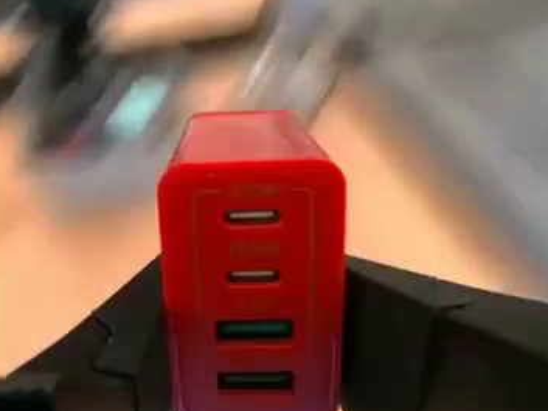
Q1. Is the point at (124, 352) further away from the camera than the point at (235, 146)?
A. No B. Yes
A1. A.

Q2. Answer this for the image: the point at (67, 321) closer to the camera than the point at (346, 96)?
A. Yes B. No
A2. A.

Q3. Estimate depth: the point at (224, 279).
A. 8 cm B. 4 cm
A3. A.

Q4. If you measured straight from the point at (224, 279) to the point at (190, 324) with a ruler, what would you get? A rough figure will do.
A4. 1 cm

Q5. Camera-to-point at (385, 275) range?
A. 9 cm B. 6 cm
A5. A.

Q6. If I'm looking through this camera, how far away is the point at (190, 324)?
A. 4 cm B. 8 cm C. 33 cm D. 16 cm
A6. B.

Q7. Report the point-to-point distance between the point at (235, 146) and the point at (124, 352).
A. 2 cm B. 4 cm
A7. B.

